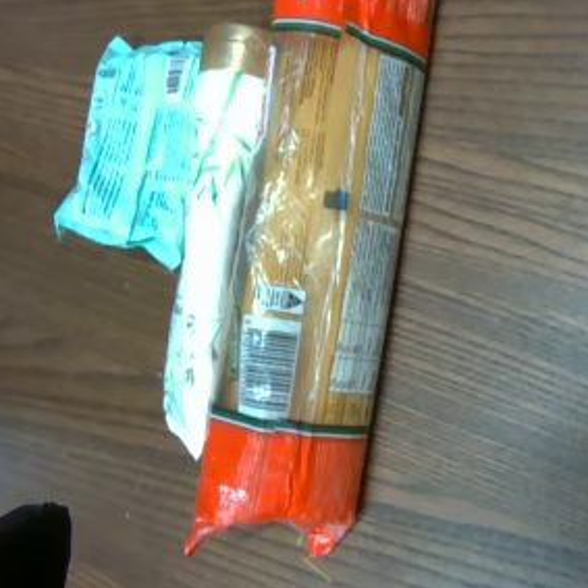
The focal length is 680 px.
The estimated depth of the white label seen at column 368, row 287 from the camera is 318 mm.
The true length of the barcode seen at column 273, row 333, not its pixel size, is 43 mm.
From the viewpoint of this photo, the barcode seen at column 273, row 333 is 301 mm away.
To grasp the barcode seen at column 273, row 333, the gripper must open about 23 mm.
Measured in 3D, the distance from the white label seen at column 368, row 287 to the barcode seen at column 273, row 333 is 50 mm.
